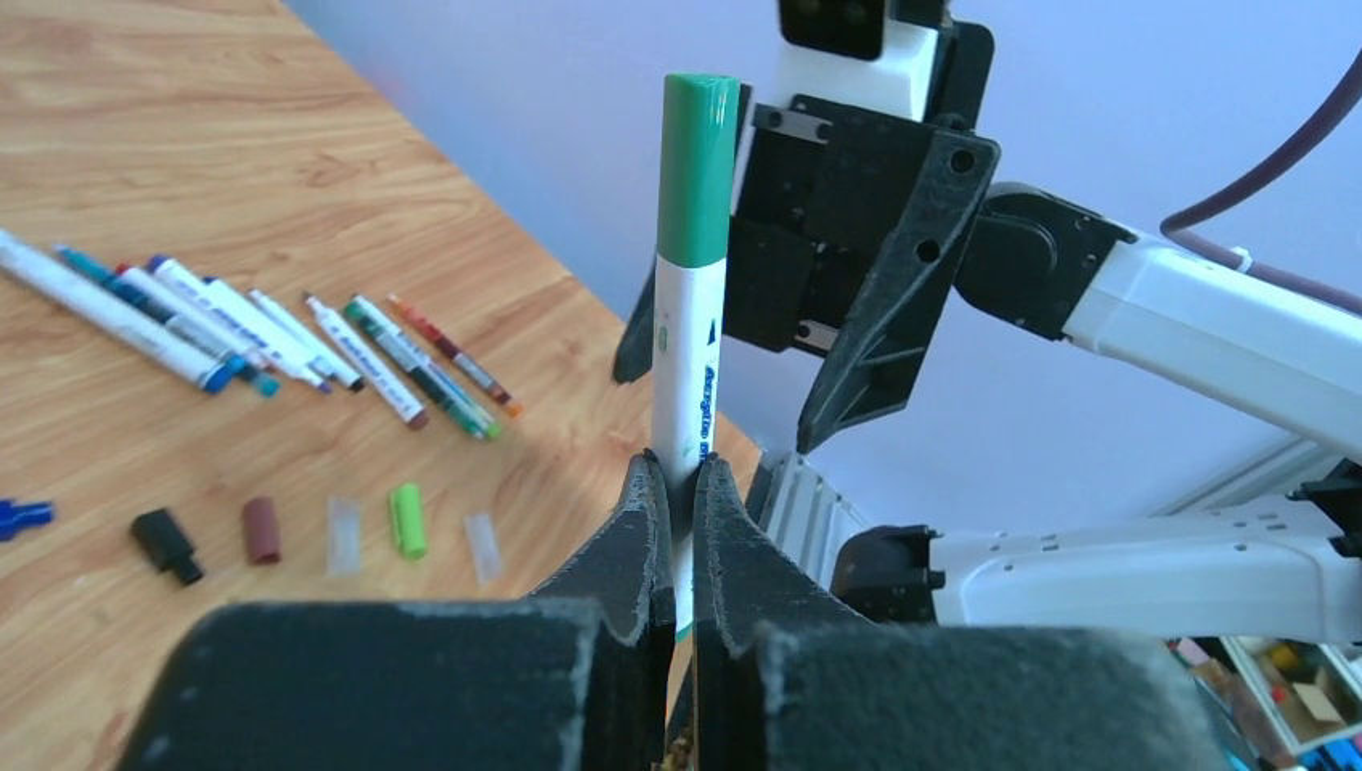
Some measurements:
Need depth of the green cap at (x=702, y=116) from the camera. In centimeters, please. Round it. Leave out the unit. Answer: 11
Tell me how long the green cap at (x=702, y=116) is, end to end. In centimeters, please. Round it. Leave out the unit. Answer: 3
